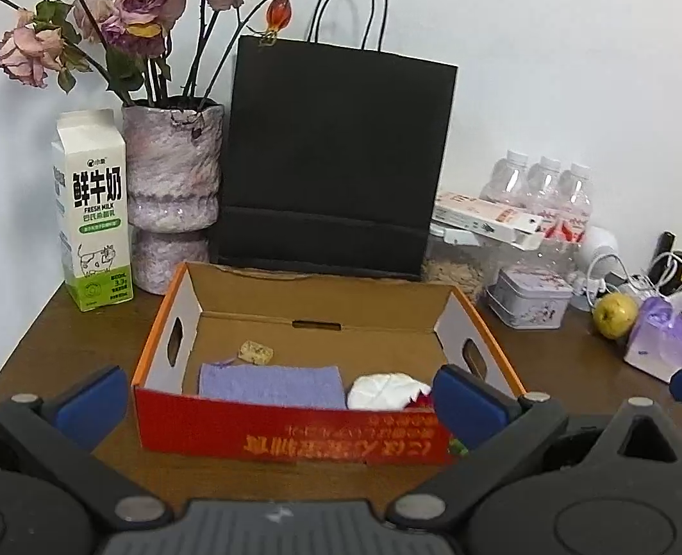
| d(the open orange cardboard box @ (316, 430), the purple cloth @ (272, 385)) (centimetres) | 11.3 |
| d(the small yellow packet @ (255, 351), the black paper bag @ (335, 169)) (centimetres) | 22.5 |
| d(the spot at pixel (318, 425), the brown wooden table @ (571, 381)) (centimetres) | 36.3 |
